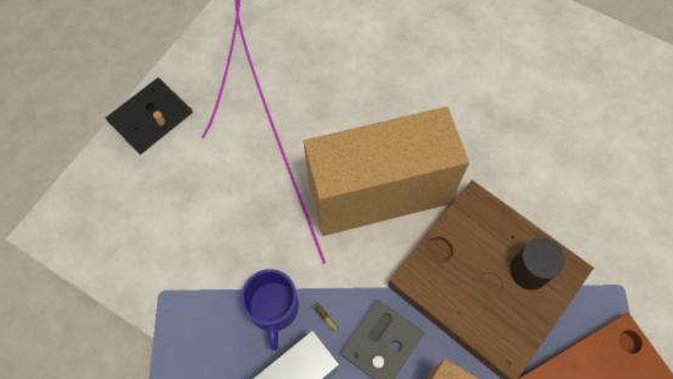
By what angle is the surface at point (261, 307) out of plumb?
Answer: 90°
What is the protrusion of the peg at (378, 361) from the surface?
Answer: 0.9 cm
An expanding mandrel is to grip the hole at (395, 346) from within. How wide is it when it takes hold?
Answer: 1.6 cm
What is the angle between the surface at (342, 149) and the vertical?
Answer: 90°
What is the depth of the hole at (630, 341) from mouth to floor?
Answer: 2.4 cm
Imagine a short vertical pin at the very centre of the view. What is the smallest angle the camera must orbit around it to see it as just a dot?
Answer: 22°
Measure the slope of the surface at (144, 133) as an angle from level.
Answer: 1°
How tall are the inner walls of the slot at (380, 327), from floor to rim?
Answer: 1.0 cm
